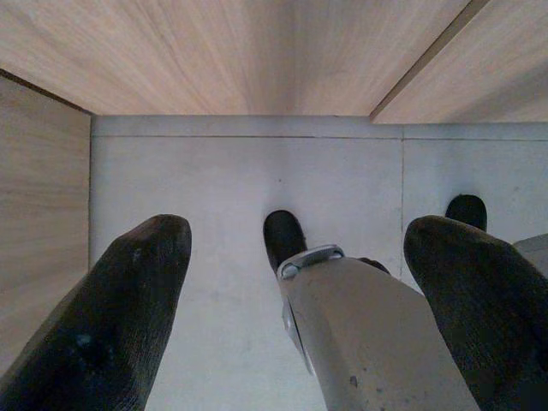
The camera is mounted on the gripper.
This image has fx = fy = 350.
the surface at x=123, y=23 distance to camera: 29.4 cm
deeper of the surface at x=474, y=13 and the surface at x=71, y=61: the surface at x=71, y=61
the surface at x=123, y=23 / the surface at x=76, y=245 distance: 42.2 cm
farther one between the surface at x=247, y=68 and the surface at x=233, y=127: the surface at x=233, y=127
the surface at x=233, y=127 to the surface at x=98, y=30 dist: 33.6 cm
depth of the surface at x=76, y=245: 58.7 cm
